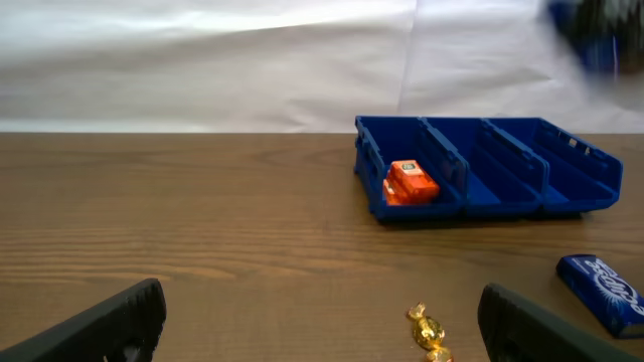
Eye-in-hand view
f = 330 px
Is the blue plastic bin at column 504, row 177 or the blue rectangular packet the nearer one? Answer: the blue rectangular packet
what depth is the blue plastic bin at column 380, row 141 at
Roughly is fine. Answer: approximately 19 in
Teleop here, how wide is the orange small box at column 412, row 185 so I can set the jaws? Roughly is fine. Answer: approximately 2 in
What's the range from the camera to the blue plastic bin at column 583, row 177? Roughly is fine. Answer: approximately 16 in
